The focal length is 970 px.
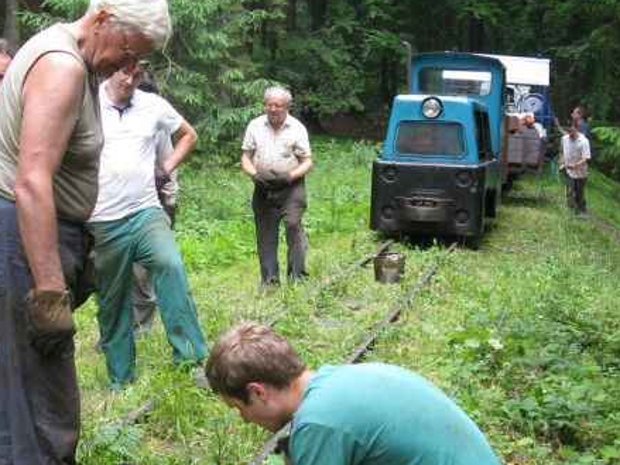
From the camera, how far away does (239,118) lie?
18832 millimetres

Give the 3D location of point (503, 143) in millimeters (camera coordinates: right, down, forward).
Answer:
(3451, -1586, 17404)

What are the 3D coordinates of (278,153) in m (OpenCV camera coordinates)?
(-0.28, -0.72, 8.86)

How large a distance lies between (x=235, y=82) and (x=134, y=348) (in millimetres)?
14748

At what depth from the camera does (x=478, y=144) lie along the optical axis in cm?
1348

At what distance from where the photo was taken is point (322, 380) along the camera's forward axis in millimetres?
3087

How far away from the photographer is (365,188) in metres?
18.9

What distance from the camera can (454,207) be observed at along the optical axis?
42.0 ft

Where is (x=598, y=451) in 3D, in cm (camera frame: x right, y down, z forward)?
(150, 114, 507)

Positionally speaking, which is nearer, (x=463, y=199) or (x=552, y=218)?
(x=463, y=199)

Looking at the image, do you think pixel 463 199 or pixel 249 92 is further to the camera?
pixel 249 92

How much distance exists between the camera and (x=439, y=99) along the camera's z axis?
1326 cm

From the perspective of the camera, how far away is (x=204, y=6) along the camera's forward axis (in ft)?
56.0

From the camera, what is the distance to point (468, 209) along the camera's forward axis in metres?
12.8

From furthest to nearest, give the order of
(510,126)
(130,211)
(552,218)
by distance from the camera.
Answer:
(510,126)
(552,218)
(130,211)

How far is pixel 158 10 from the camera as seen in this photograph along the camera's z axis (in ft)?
10.9

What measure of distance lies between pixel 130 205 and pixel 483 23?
112ft

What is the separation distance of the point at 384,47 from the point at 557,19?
5.97 meters

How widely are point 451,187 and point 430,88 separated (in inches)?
233

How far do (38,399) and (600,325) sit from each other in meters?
5.09

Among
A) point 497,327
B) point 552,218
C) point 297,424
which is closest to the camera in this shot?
point 297,424

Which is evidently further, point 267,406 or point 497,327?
point 497,327

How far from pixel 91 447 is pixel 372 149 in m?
22.9
